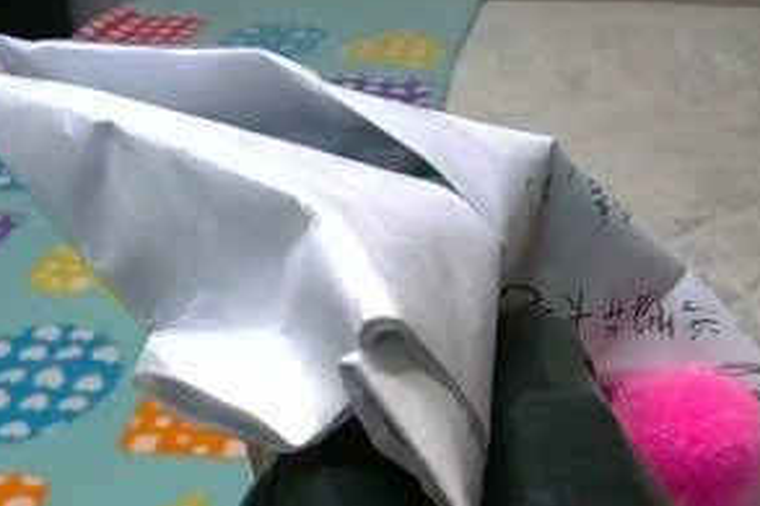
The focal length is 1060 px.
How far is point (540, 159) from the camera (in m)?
0.098
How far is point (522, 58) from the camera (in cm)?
118.1
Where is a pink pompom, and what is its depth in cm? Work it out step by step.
Position in the image: (696, 439)
Opposite edges: (660, 369), (754, 505)
Apparent size = √((754 − 660)² + (505 − 369)²) = 165 px
Physical size ≈ 1.6 cm
Distance from the camera = focal length × physical size / apparent size = 1060 × 1.6 / 165 = 10.3 cm
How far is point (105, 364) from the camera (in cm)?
72.7
